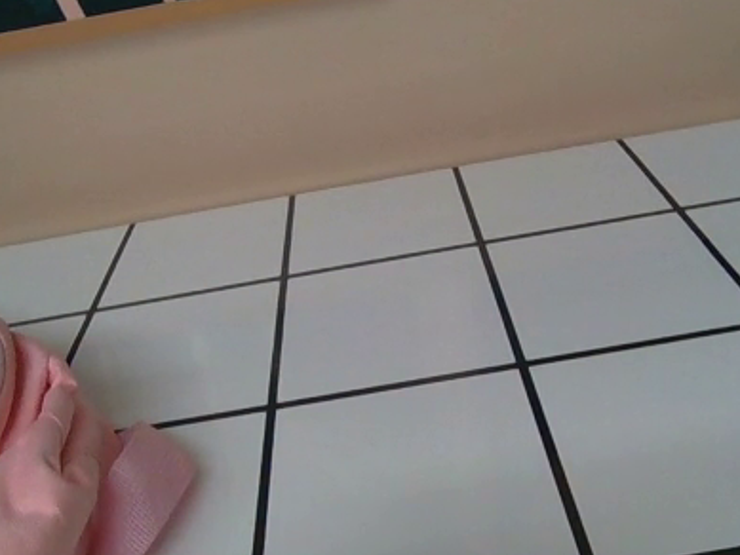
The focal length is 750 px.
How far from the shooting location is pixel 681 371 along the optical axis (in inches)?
10.69

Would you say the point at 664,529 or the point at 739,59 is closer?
the point at 664,529

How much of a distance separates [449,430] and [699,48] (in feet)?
1.100

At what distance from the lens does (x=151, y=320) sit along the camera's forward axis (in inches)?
14.59

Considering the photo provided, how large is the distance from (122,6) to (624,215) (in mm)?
306

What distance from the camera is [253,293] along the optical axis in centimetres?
37.5

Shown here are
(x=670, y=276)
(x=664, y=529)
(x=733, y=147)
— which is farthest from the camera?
(x=733, y=147)

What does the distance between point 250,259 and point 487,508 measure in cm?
21.6

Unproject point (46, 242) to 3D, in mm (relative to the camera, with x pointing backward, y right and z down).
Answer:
(-468, -196, -21)

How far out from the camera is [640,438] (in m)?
0.247

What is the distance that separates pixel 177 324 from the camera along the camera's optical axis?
0.363 meters

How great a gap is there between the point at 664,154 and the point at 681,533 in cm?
27.0

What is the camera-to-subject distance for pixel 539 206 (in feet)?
1.310

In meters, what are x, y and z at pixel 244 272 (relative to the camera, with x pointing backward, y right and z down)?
(-0.394, -0.064, -0.002)

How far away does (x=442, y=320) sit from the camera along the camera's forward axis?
326mm

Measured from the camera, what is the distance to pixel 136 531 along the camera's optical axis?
0.236 metres

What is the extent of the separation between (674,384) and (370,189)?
236mm

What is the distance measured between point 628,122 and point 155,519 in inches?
15.30

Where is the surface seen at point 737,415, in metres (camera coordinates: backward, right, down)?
(-0.248, 0.126, 0.047)

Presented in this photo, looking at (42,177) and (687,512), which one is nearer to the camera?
(687,512)

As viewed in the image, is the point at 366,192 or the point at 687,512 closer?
the point at 687,512

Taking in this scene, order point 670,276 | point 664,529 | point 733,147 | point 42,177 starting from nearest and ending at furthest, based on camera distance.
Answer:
point 664,529
point 670,276
point 733,147
point 42,177

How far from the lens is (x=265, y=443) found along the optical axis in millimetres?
279
